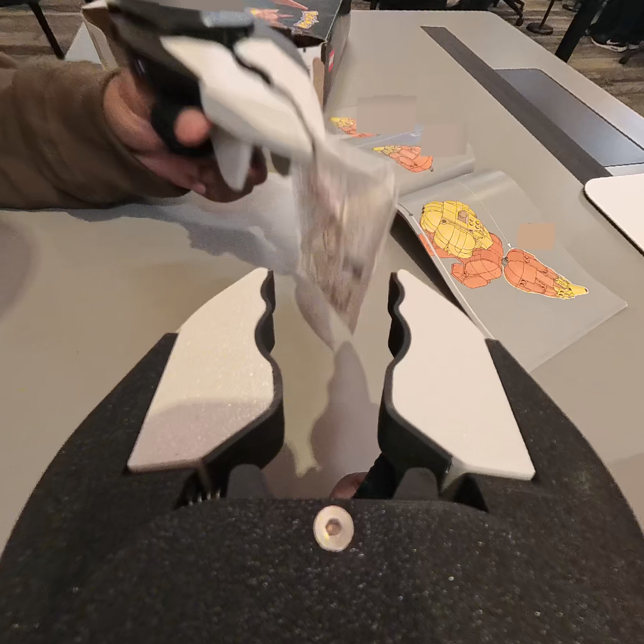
depth from camera for the point at [125, 279]
(Unit: mm)
=> 256 mm
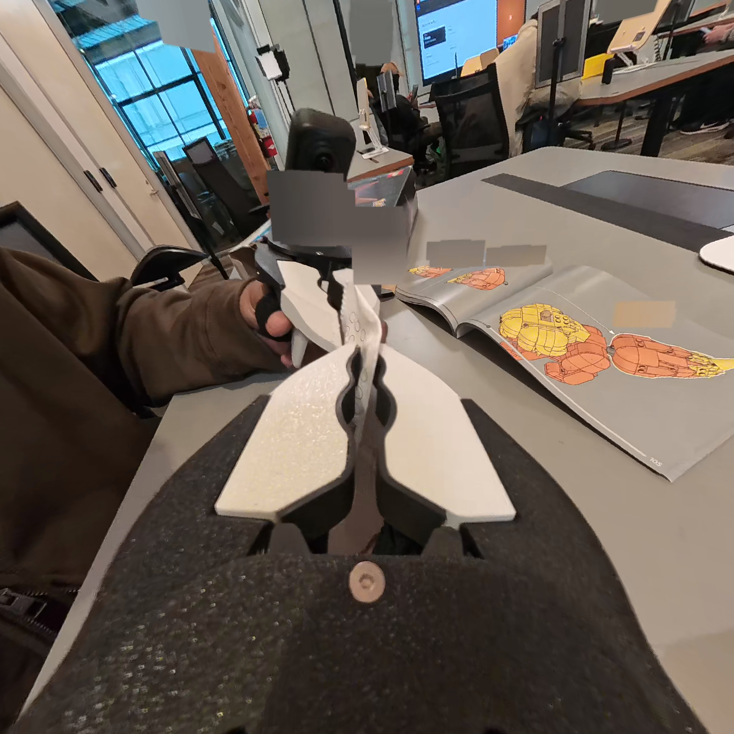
depth from camera for the point at [33, 116]
(Unit: mm)
=> 2124 mm
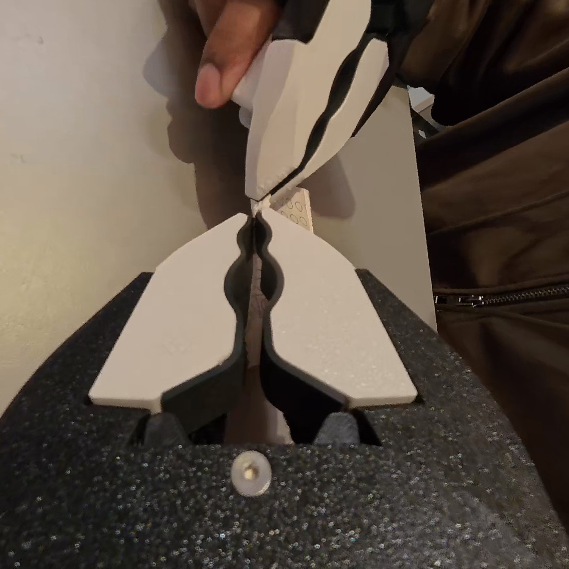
depth from camera for the point at [82, 333]
(Unit: mm)
=> 75 mm
